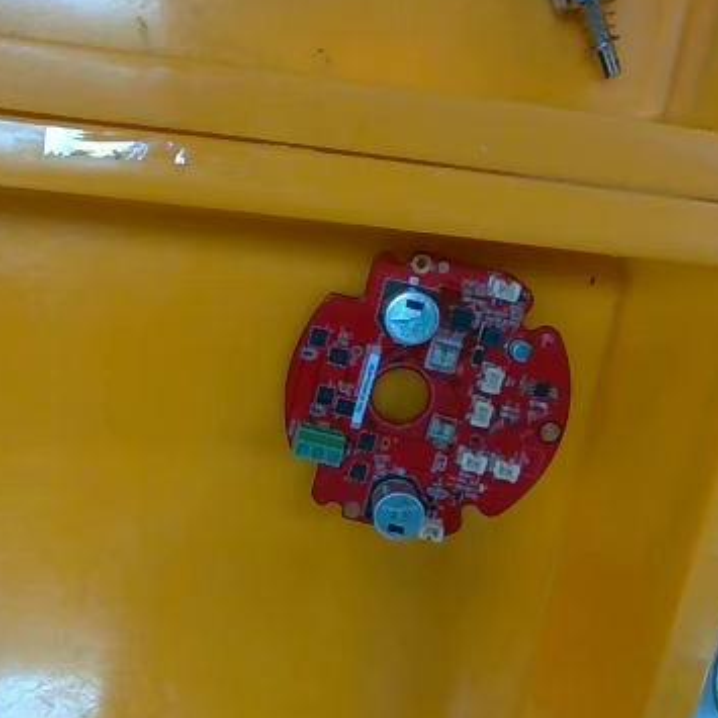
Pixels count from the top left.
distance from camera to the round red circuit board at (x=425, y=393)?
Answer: 26.1 cm
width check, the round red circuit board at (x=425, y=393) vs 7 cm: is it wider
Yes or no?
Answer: yes
